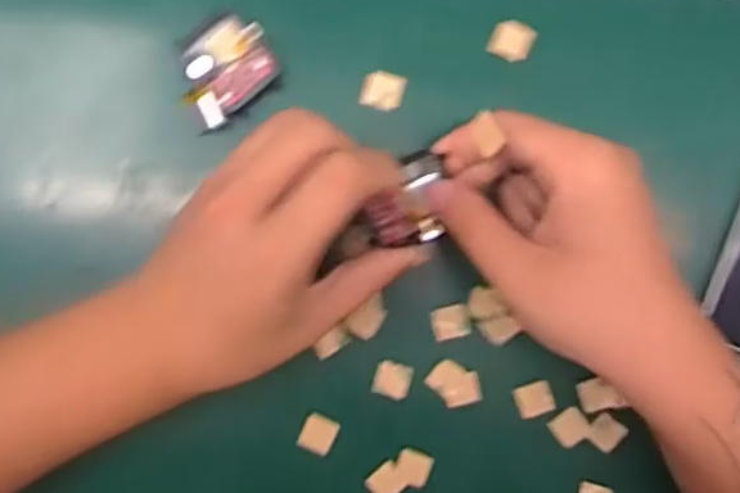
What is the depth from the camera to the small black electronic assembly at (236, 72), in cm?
37.2
